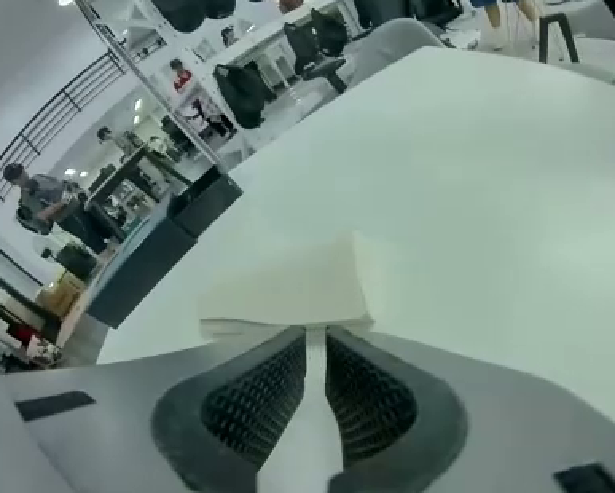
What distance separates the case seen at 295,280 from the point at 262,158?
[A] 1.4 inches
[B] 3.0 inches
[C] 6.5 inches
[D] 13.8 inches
[D] 13.8 inches
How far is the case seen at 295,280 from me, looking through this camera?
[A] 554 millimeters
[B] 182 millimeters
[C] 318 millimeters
[B] 182 millimeters
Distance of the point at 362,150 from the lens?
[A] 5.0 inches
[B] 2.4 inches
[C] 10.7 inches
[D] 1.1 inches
[C] 10.7 inches
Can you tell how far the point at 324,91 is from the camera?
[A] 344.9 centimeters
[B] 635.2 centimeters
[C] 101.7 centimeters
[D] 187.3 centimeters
[C] 101.7 centimeters
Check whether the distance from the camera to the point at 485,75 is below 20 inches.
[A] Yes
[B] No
[A] Yes
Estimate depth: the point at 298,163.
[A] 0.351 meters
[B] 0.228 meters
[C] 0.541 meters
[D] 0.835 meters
[A] 0.351 meters
